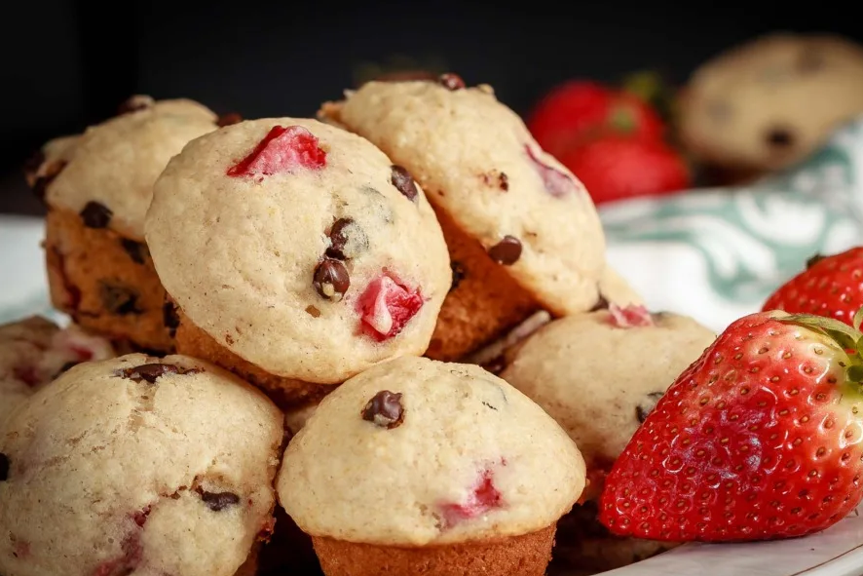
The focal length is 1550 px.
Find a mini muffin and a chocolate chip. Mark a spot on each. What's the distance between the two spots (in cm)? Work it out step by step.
Mini muffin: at (429, 486), depth: about 22.2 cm
Chocolate chip: at (155, 371), depth: about 23.9 cm
Gap across the image: about 4.6 cm
Depth gap = 23.9 - 22.2 = 1.7 cm
Distance = sqrt(gap across the image^2 + depth gap^2) = sqrt(4.6^2 + 1.7^2) = 4.9 cm
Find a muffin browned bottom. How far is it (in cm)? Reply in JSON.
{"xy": [431, 569], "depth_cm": 22.7}
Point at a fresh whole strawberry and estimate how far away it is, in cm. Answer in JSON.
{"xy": [776, 429], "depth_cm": 23.0}
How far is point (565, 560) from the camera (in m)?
0.260
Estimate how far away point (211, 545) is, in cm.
22.7
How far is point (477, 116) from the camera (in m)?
0.260
